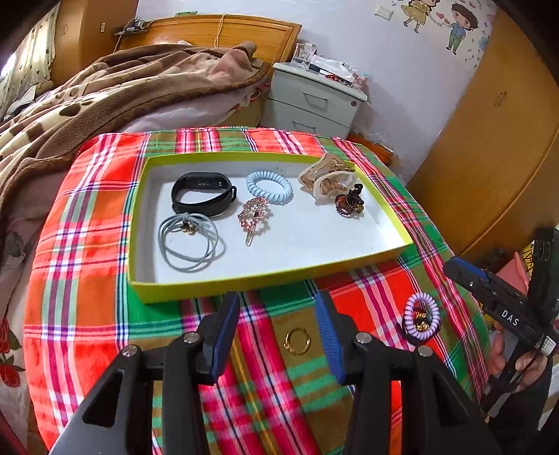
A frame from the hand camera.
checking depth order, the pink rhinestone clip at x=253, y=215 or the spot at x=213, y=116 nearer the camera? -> pink rhinestone clip at x=253, y=215
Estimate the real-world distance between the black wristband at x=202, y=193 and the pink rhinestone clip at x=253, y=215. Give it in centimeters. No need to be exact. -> 6
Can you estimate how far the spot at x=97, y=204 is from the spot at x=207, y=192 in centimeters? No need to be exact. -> 13
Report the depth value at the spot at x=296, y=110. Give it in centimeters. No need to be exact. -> 78
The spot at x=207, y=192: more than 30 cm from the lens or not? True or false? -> False.
